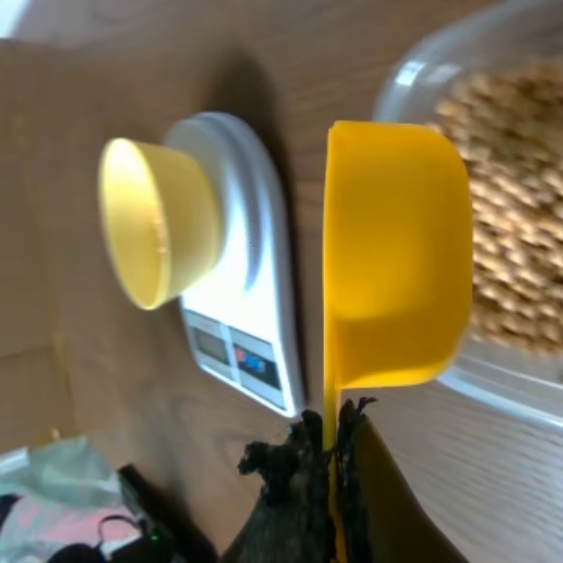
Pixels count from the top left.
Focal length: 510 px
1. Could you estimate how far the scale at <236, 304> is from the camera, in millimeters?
approximately 376 mm
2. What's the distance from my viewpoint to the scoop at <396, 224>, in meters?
approximately 0.101 m
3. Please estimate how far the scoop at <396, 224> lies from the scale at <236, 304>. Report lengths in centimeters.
approximately 28.6 cm
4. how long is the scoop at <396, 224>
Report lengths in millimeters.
approximately 56 mm
